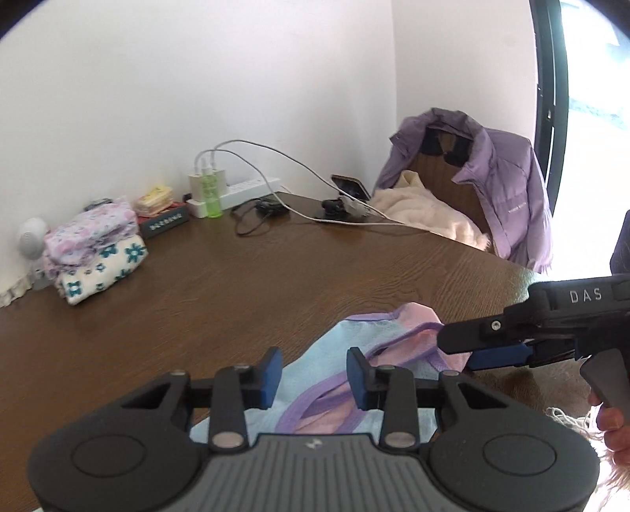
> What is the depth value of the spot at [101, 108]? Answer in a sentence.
The spot at [101, 108] sits 39.4 centimetres from the camera.
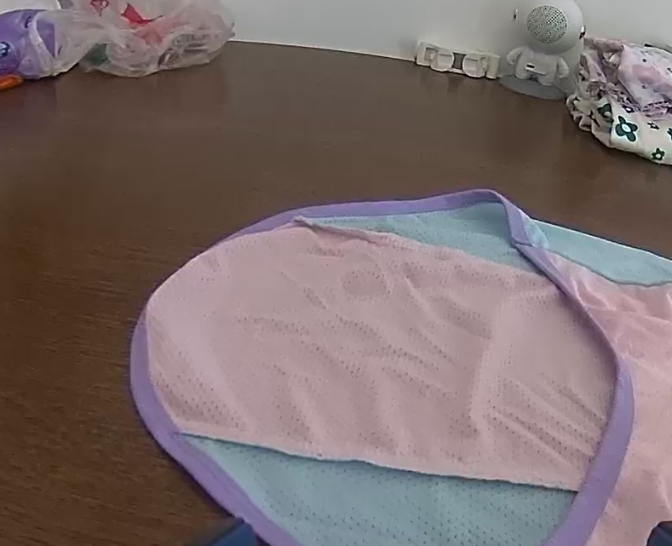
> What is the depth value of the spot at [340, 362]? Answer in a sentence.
The spot at [340, 362] sits 26.6 centimetres from the camera.
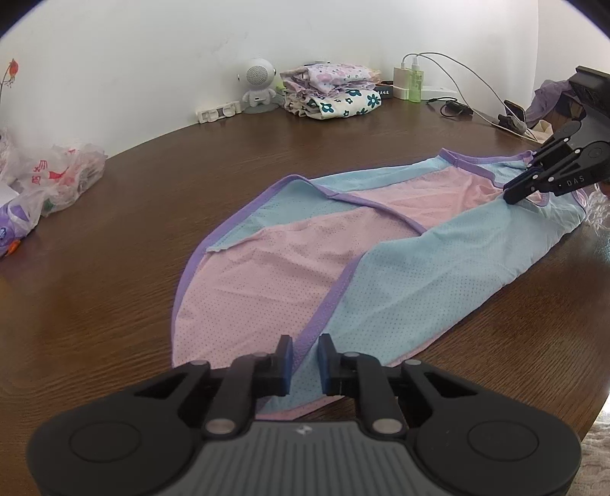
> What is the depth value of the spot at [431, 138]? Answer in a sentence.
The spot at [431, 138] sits 40.2 centimetres from the camera.
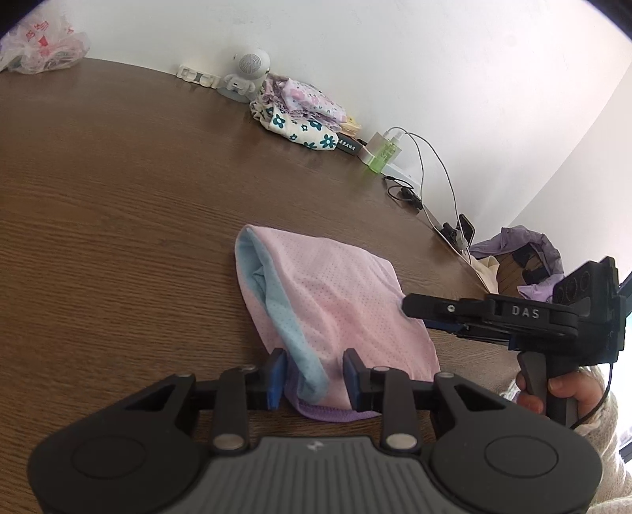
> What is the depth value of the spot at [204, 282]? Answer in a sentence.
The spot at [204, 282] sits 18.5 centimetres from the camera.
